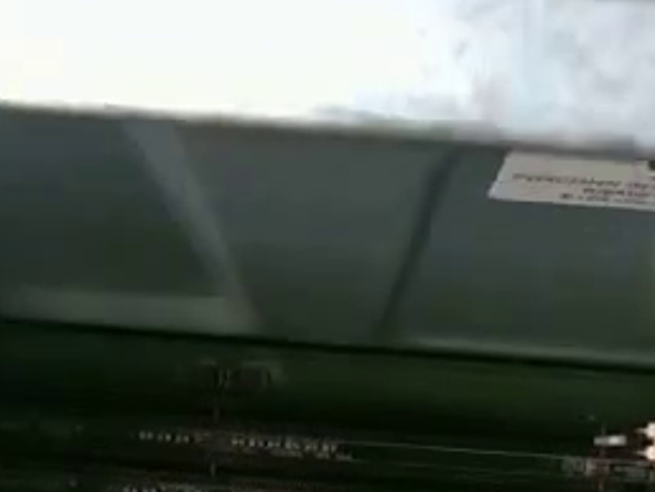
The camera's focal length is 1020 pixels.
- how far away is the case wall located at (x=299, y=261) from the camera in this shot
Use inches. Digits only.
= 4.8
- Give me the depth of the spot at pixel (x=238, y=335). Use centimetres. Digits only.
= 18.6
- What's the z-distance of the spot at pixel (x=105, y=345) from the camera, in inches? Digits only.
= 7.4
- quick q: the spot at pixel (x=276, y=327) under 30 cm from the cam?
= yes
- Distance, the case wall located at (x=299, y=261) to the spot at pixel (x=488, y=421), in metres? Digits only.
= 0.077
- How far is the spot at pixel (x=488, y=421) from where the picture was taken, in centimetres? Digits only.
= 18.4
